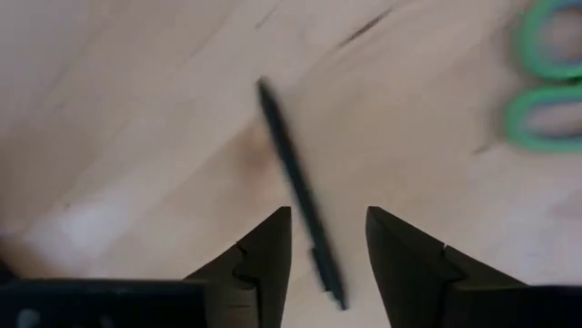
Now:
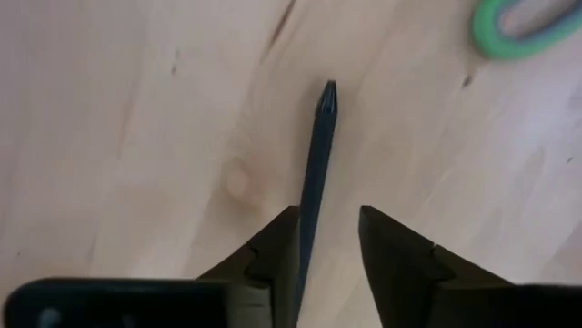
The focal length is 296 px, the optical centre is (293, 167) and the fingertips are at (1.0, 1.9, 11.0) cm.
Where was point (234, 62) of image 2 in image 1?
[308, 44]
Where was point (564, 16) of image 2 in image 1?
[578, 135]
